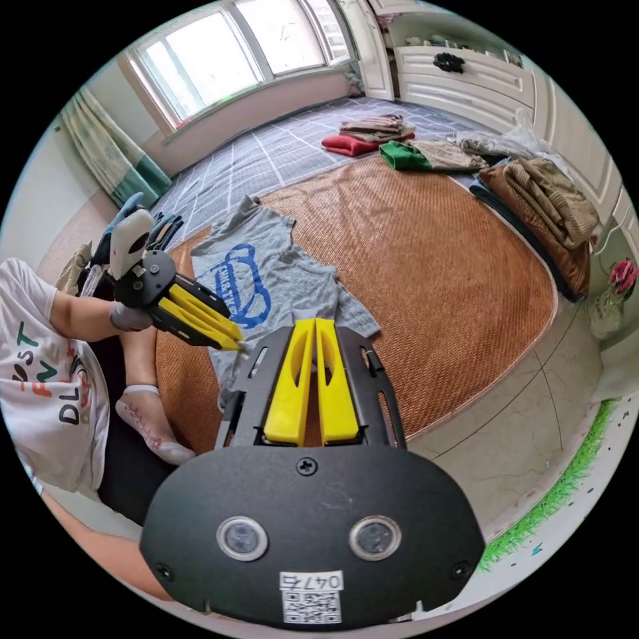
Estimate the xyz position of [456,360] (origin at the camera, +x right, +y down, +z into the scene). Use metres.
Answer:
(0.214, 0.057, 0.251)

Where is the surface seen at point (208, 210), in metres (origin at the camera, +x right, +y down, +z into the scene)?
(-0.481, -0.479, 0.614)

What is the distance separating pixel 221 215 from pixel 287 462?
2.513 feet

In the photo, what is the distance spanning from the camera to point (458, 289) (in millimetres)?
292

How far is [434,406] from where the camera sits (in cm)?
23.9

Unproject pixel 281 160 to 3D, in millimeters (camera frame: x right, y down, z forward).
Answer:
(-198, -777, 672)

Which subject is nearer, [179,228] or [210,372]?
[210,372]

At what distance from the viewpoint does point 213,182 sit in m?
0.760

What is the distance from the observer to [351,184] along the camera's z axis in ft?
1.564

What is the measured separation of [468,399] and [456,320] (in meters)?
0.136

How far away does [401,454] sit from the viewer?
0.153ft

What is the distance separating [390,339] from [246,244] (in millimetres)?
426

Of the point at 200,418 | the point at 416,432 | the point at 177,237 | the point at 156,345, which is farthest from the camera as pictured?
the point at 177,237

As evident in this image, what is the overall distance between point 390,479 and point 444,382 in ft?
0.884

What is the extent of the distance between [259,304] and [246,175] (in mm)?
771

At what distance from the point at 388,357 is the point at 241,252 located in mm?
428

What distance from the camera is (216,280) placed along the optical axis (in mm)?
420

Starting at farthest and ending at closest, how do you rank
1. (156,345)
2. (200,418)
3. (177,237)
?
(177,237)
(156,345)
(200,418)

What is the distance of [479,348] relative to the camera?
0.810ft

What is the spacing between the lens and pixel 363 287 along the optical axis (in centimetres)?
33.3

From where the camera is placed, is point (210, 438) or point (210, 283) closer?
point (210, 438)

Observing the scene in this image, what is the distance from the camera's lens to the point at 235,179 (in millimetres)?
686

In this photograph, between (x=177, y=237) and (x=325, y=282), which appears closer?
(x=325, y=282)
